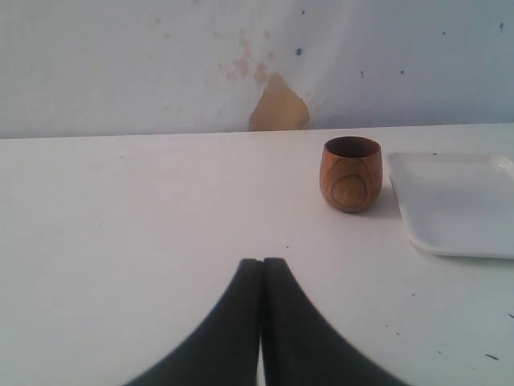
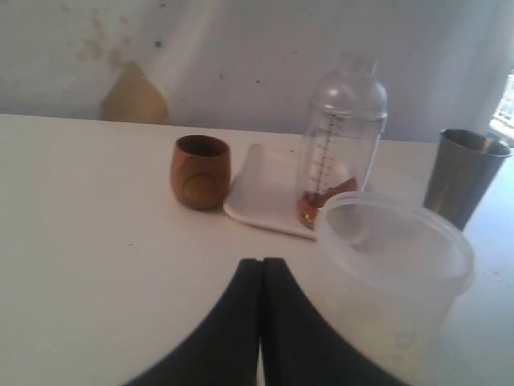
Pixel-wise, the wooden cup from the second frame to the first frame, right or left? right
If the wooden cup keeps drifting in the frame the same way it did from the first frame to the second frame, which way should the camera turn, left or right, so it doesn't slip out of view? left
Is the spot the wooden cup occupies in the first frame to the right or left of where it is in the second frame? right
